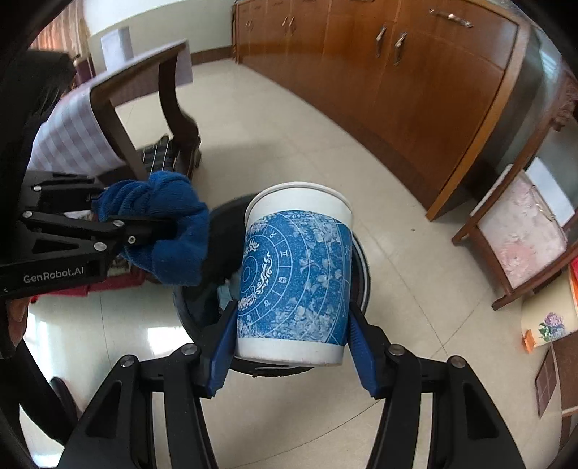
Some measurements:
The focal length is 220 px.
depth of the surface at (297,331) ... 83 mm
camera depth of the surface at (444,232) ... 625 mm
depth separation the surface at (291,331) to the surface at (457,312) ... 398 mm
the surface at (291,165) depth estimate ... 726 mm
lens-to-surface at (378,411) distance ... 354 mm
depth reading for the surface at (325,415) ... 353 mm
straight-line distance the surface at (325,415) to the surface at (291,165) ... 732 mm
